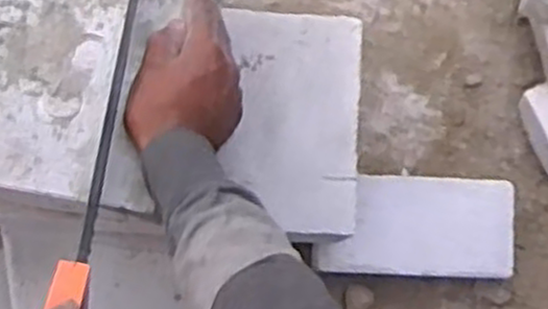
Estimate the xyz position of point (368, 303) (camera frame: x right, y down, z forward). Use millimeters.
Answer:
(99, 156, 851)

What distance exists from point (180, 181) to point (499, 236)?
1.373 feet

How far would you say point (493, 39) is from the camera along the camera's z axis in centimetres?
92.9

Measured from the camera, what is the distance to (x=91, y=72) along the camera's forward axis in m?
0.62

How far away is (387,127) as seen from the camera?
893mm

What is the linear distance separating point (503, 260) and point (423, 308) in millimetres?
97

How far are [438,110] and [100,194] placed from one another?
0.45 m

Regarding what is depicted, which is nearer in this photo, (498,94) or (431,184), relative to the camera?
(431,184)

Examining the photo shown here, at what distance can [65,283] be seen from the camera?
1.665 ft

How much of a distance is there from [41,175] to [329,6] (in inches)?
17.37

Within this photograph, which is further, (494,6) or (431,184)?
(494,6)

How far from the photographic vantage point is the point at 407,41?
36.39 inches

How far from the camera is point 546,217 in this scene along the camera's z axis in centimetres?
87.3

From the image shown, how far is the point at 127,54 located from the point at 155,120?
0.215 feet

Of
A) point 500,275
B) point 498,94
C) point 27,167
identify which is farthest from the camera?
point 498,94

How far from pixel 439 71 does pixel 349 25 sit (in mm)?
214

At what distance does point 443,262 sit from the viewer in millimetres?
827

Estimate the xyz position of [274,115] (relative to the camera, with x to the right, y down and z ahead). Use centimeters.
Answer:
(0.0, -3.4, 71.4)

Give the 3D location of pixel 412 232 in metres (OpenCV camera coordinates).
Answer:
(0.140, 0.079, 0.827)

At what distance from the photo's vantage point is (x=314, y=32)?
0.74 metres

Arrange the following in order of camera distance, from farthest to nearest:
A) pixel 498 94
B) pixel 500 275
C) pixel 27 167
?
pixel 498 94 → pixel 500 275 → pixel 27 167

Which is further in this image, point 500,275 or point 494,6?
point 494,6

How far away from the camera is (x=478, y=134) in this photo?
0.90 m
